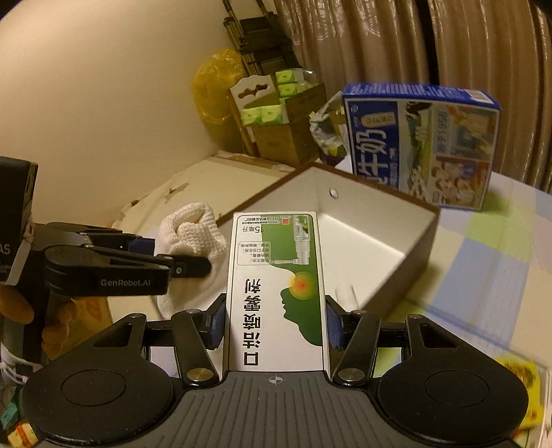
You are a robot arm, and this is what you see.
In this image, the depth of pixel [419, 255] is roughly 287 millimeters.
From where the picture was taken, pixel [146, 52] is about 1102 millimeters away.
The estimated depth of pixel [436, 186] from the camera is 416 millimeters.
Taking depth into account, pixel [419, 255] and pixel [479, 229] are 225 millimeters apart.
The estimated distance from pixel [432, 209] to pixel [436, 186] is 165 millimeters.
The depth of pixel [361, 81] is 1420 millimeters.
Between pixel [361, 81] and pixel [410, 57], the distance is 428 millimeters.
